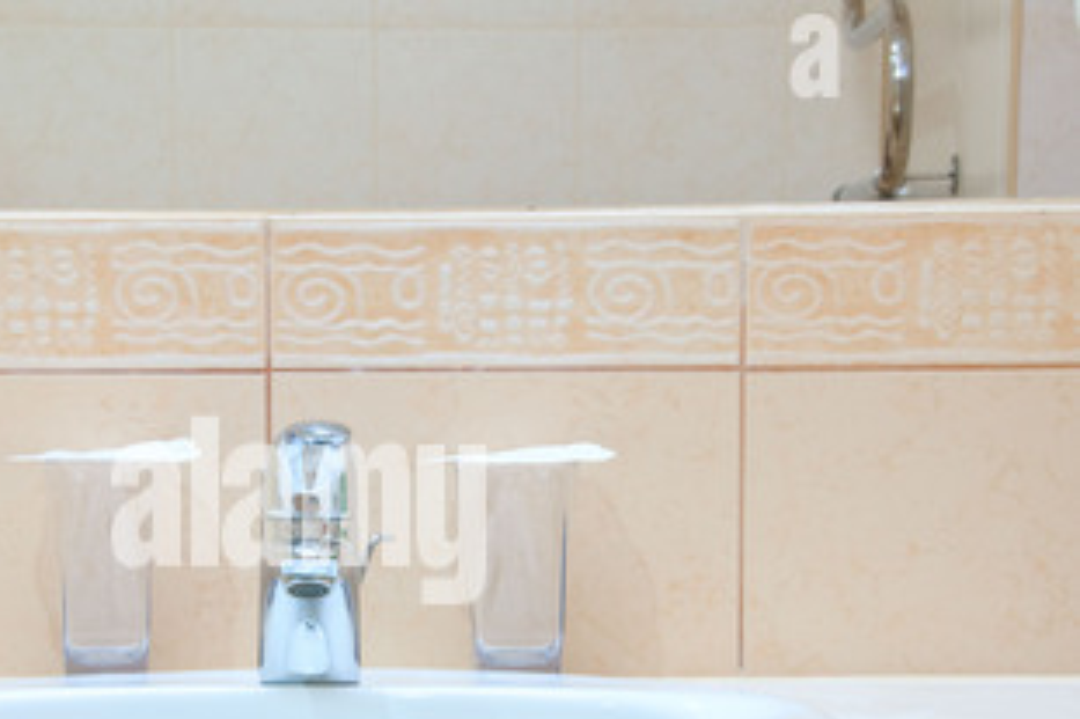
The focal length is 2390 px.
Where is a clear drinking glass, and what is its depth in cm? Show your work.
Location: (98, 574)
Endpoints: (81, 463), (112, 672)
Span in pixels = √((112 - 81)² + (672 - 463)²) = 211 px
True span ≈ 11.6 cm
Distance from the camera = focal length · true span / span in pixels = 2390 · 11.6 / 211 = 131.4 cm
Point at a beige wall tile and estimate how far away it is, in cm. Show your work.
Location: (505, 293)
Endpoints: (272, 293), (737, 290)
Span in pixels = √((737 - 272)² + (293 - 290)²) = 465 px
True span ≈ 26.3 cm
Distance from the camera = focal length · true span / span in pixels = 2390 · 26.3 / 465 = 135.2 cm
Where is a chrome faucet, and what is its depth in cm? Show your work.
Location: (310, 560)
Endpoints: (310, 425), (310, 682)
Span in pixels = 682 - 425 = 257 px
True span ≈ 13.4 cm
Distance from the camera = focal length · true span / span in pixels = 2390 · 13.4 / 257 = 124.6 cm
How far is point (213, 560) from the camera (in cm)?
135.7
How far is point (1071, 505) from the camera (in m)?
1.349
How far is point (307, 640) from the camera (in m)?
1.249
